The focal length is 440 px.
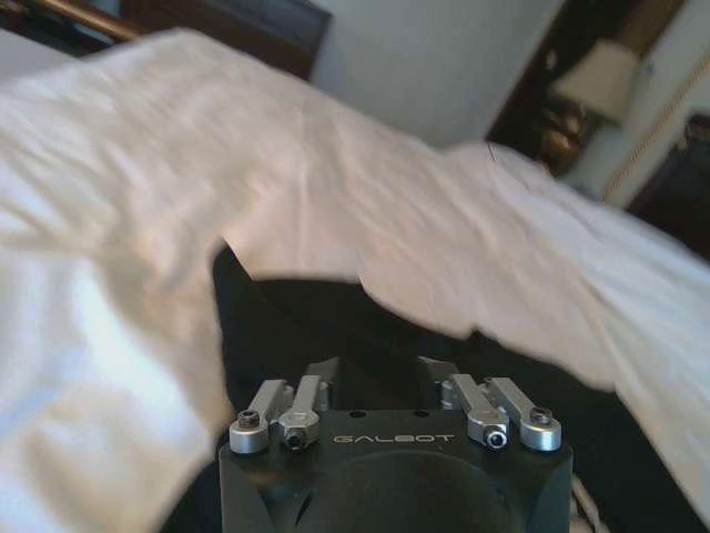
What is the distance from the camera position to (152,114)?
24.85 inches

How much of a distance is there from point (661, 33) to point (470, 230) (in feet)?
7.632

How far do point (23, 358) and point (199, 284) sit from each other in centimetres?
13.9

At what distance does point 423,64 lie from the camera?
3309 millimetres

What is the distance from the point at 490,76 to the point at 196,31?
2173 millimetres

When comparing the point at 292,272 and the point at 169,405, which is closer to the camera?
the point at 169,405

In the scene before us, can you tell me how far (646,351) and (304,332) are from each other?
0.654m

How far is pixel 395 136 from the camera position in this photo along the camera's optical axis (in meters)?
1.426

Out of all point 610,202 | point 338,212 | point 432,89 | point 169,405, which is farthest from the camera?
point 432,89

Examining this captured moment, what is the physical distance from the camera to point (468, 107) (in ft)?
11.564

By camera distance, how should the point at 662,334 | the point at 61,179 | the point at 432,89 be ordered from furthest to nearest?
the point at 432,89
the point at 662,334
the point at 61,179

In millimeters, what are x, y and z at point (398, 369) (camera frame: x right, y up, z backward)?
(36, -85, -382)

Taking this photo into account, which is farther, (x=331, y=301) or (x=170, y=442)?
(x=331, y=301)

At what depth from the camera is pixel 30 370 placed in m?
0.243

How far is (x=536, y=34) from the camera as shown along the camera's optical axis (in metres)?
3.310

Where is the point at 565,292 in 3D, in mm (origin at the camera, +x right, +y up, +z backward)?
(355, -35, -748)

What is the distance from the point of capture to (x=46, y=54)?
1.182m

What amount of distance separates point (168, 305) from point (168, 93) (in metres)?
0.584

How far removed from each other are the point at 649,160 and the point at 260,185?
2244mm

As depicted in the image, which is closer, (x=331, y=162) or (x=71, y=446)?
(x=71, y=446)

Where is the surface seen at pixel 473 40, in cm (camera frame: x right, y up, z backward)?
(86.6, 173.8, -327.0)

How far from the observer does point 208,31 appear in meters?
2.597

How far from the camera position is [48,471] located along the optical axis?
0.210 meters
